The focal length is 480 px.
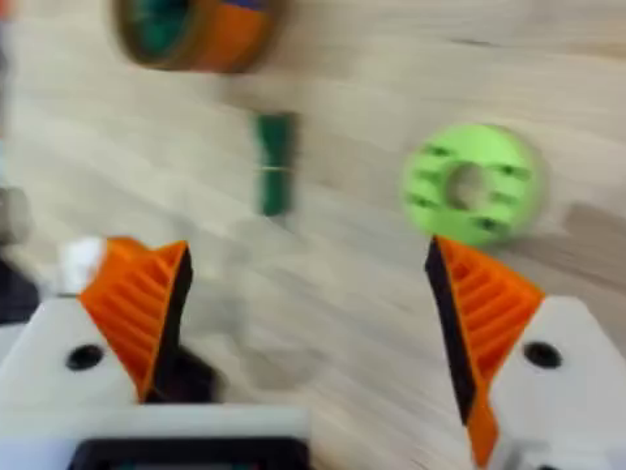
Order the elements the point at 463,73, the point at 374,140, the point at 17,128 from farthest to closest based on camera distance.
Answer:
the point at 17,128
the point at 374,140
the point at 463,73

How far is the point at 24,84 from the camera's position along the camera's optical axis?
0.764 metres

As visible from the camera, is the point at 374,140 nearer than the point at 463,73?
No

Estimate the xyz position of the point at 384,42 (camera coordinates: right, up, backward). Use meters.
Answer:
(0.058, 0.157, -0.389)

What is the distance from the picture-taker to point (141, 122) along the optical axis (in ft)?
1.931

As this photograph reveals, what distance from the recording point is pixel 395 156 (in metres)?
0.392

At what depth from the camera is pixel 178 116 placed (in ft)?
1.799

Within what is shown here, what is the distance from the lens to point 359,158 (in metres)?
0.413

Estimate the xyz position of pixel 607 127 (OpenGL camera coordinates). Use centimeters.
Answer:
(18.6, 6.8, -30.5)

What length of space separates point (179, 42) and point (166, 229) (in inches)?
9.03

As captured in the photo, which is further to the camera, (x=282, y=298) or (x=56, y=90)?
(x=56, y=90)

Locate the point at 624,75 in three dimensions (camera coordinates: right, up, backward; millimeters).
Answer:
(191, 99, -297)

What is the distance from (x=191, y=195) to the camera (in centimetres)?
54.5

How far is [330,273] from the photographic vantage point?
0.443 meters

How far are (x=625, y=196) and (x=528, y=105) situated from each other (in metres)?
0.085

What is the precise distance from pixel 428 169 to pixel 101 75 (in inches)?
19.40

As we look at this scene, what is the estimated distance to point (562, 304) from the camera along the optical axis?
0.425 feet

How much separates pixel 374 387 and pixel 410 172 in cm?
19.4

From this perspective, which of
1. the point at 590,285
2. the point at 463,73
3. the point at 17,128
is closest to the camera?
the point at 590,285

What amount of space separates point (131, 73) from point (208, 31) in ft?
0.815

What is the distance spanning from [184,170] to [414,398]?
347mm

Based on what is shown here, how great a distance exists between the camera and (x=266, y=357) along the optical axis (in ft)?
1.640

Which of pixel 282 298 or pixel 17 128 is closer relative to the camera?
pixel 282 298
